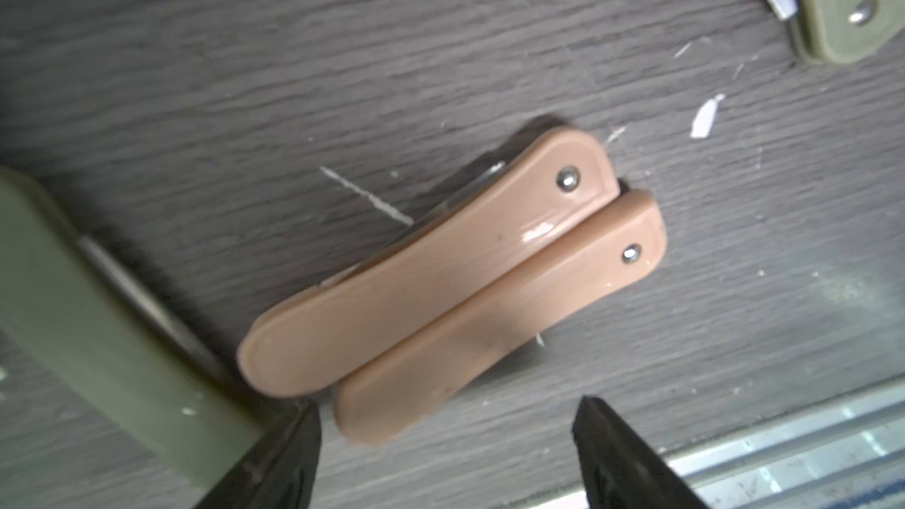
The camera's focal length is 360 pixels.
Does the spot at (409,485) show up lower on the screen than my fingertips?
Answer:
yes
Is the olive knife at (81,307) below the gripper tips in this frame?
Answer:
no
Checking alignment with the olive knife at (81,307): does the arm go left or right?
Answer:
left
